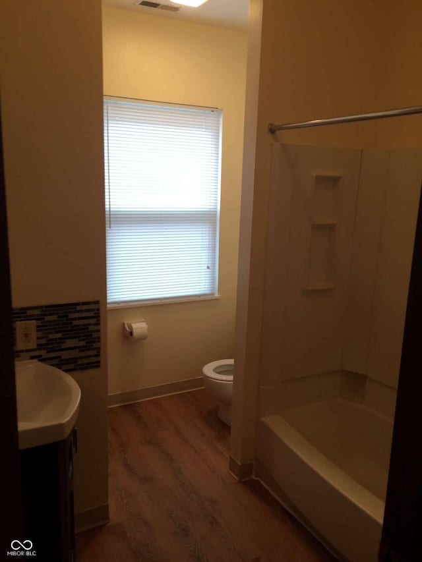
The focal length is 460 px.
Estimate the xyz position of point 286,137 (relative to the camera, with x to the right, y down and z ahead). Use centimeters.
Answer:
(39, -74, 236)

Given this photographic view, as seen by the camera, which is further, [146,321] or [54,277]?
[146,321]

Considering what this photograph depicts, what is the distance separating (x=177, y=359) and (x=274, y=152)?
195 cm

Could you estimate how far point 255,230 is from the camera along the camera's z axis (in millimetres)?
2373

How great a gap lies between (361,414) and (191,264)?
1.67 metres

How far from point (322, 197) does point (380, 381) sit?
1.12 meters

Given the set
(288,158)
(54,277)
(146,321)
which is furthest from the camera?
(146,321)

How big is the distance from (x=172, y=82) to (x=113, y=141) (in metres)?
0.61

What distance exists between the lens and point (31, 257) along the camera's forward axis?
1.92m

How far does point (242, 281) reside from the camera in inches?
97.0

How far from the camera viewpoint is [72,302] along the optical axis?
2031 mm

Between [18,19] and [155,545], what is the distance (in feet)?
7.57

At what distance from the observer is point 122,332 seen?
338 centimetres

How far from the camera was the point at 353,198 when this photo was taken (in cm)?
257

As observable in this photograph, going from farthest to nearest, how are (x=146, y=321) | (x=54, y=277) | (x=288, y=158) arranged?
(x=146, y=321) > (x=288, y=158) > (x=54, y=277)

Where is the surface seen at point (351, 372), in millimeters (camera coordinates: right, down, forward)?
(853, 558, 2779)

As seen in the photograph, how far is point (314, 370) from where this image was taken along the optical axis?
105 inches

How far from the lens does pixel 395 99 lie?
2539 mm

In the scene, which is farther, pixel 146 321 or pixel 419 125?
pixel 146 321

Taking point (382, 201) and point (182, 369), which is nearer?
point (382, 201)

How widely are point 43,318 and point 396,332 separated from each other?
184 centimetres

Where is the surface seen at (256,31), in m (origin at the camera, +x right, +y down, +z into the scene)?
(0.22, -1.21, 2.22)

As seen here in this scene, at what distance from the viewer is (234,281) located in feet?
12.6
